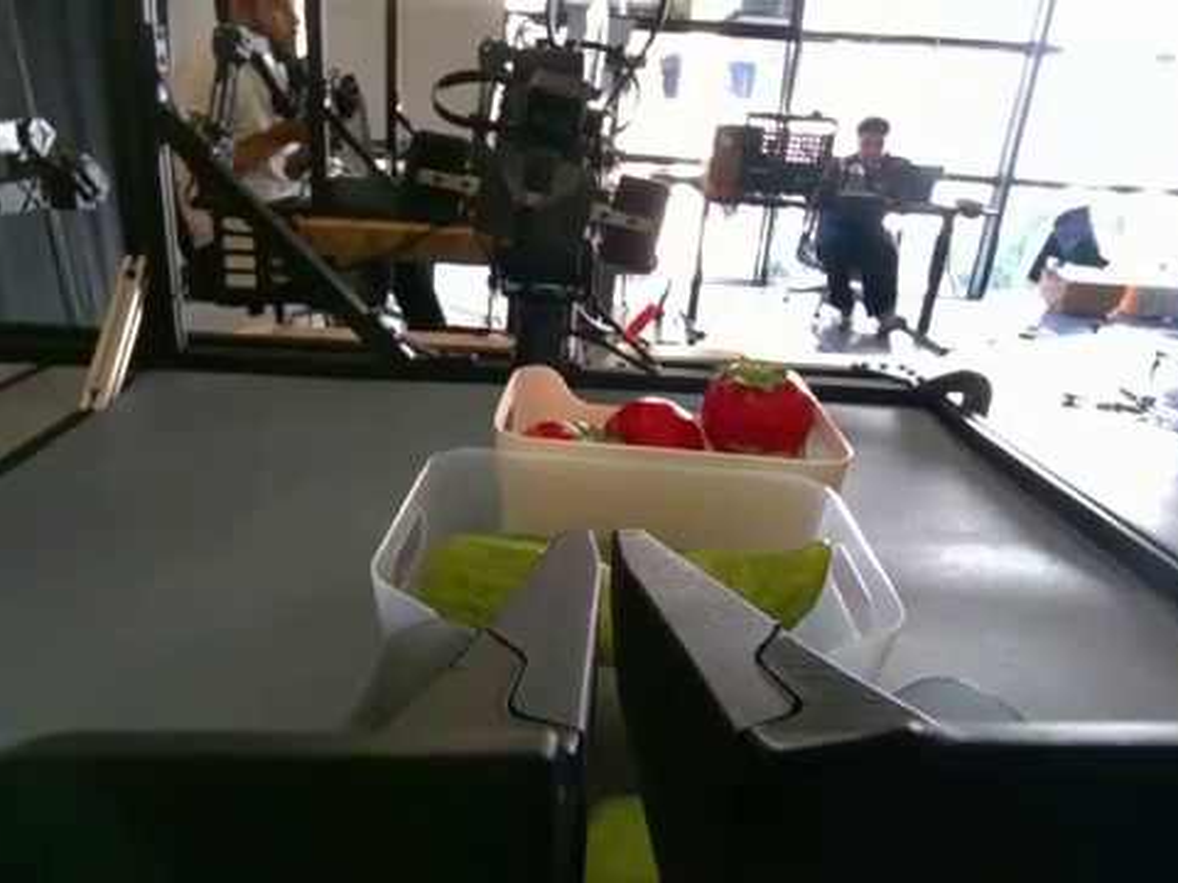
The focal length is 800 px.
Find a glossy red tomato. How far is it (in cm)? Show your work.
Pixel: (757, 413)
Edges: (703, 404), (815, 412)
Size in the image = √((815 - 703)² + (412 - 404)²) = 112 px
Actual size ≈ 6.9 cm
Depth = focal length · actual size / size in the image = 800 · 6.9 / 112 = 49.3 cm
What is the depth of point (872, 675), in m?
0.298
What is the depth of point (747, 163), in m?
4.157
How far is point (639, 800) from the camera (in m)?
0.252
